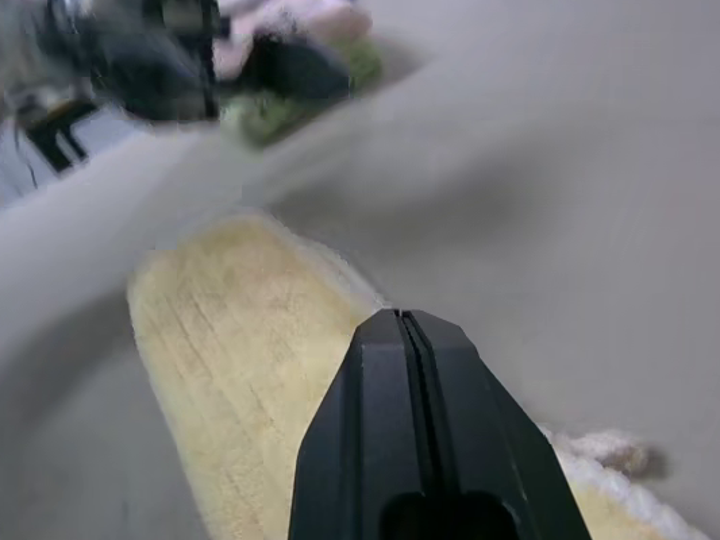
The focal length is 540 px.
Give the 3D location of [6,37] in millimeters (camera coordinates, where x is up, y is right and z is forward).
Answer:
(134, -204, 293)

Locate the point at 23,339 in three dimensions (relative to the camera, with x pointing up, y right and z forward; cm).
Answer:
(-5.1, -24.7, 37.5)

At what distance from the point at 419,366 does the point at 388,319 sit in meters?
0.018

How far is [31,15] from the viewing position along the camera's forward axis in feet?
0.944

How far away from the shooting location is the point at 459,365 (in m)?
0.073

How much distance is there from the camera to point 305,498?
0.194 feet

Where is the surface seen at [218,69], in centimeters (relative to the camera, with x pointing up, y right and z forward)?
(10.7, -7.6, 27.8)

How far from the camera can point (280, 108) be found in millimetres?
456

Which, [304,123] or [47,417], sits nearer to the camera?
[47,417]

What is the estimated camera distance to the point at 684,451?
16.9 centimetres

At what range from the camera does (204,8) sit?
0.267 m

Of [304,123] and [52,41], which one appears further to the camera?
[304,123]

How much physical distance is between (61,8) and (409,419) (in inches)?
12.09

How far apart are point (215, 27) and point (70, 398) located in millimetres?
226

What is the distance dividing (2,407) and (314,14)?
37.6cm

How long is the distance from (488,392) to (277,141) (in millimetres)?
426

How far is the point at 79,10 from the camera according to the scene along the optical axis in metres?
0.259

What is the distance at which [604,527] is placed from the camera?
14.0cm

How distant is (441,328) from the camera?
3.26 inches
